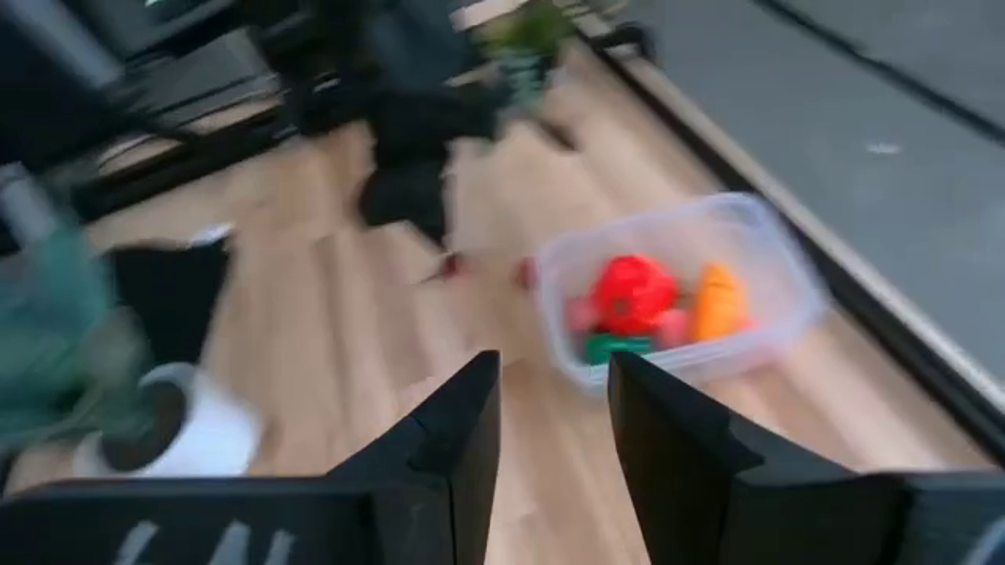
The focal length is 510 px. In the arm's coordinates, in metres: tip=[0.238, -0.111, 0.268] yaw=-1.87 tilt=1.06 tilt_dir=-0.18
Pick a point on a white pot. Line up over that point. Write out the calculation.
White pot: at (211, 449)
Going straight down, the gripper lands: below the image
Error right in the image ≈ -0.298 m
Error up in the image ≈ 0.094 m
Image right, in the arm's axes = (cos(yaw), sin(yaw)) = (cos(-1.87), sin(-1.87)) = (-0.295, -0.956)
Image up, in the arm's axes = (-sin(yaw), cos(yaw)) = (0.956, -0.295)
Move = error right × image right + error up × image up = -0.298 × (-0.295, -0.956) + 0.094 × (0.956, -0.295) = (0.178, 0.257) m
Target = tip + move = (0.238, -0.111) + (0.178, 0.257) = (0.416, 0.146) m
Length of the move = √(0.178² + 0.257²) = 0.313 m
Lined up already (within 0.02 m)? 0.313 ≥ 0.02, so no
